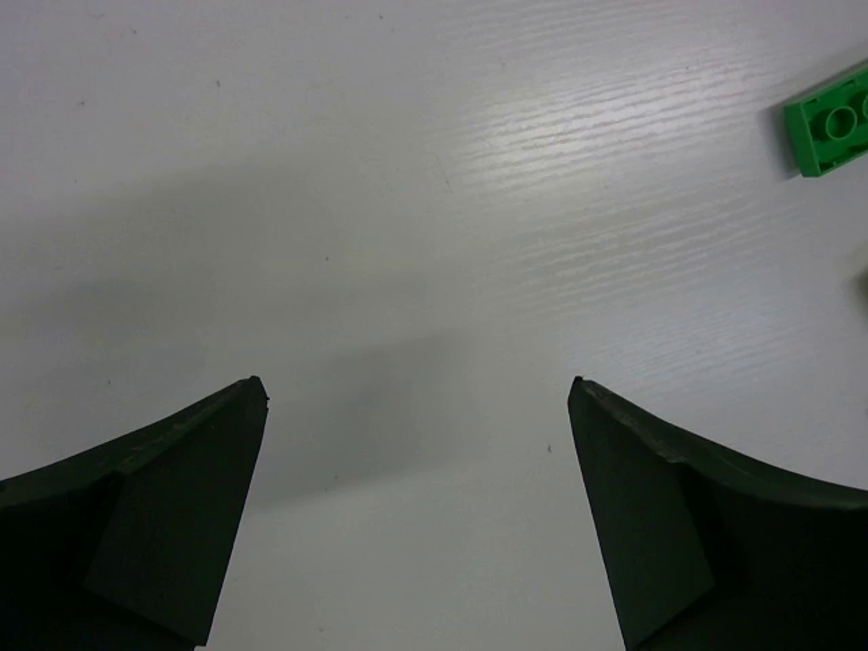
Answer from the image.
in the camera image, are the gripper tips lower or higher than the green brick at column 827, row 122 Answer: lower
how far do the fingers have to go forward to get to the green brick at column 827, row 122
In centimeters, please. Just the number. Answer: 11.9
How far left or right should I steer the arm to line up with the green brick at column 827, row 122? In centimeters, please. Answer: 16.6 to the right
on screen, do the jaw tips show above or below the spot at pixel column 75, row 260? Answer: below
